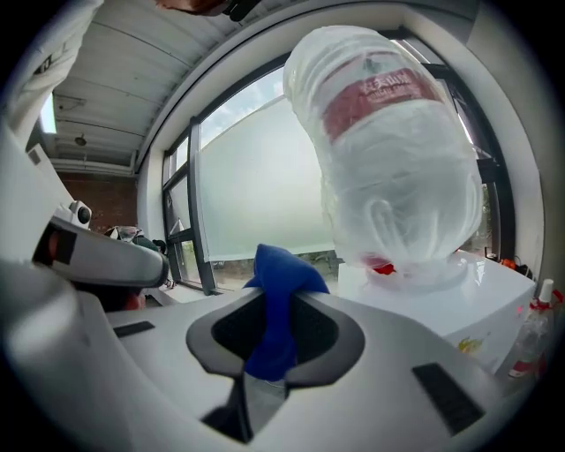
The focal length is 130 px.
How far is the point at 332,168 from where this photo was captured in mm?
180

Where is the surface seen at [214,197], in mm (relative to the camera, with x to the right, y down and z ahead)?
(-664, -255, 1215)

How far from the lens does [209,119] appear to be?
4.134 ft

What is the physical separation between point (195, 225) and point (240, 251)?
0.601m

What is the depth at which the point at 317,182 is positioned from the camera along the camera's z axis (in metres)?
0.793

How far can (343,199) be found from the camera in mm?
168

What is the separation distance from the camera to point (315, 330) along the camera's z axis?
0.068 metres

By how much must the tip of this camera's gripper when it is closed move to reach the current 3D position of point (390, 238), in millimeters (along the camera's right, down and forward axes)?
(128, -36, 17)

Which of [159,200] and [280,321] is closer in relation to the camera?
[280,321]

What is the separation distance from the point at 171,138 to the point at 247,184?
1.780 metres

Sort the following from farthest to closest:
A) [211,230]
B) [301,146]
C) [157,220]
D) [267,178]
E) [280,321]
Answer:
[157,220] → [211,230] → [267,178] → [301,146] → [280,321]

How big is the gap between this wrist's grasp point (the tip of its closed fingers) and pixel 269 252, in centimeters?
2.9

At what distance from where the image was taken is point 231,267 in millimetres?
1258

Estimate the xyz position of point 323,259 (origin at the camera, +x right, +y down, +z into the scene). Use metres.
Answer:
(0.272, 0.239, 0.828)

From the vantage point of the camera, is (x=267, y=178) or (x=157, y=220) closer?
(x=267, y=178)

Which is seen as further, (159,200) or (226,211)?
(159,200)

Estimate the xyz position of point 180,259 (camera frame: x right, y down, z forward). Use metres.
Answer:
(-1.466, 0.521, 1.627)

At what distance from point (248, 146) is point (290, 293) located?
46.49 inches

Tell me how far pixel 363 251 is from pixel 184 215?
6.404 feet

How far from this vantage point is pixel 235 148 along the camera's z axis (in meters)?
1.067

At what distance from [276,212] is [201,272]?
1.021 meters

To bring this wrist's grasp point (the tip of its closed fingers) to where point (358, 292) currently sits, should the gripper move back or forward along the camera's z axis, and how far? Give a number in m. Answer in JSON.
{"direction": "forward", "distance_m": 0.069}

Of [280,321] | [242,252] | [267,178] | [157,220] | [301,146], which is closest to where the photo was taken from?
[280,321]

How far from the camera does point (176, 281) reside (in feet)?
5.452

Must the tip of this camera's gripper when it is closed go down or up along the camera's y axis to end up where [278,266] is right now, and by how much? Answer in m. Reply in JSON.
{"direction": "up", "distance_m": 0.020}

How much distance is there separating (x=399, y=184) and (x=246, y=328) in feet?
0.590

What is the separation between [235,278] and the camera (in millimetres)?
1258
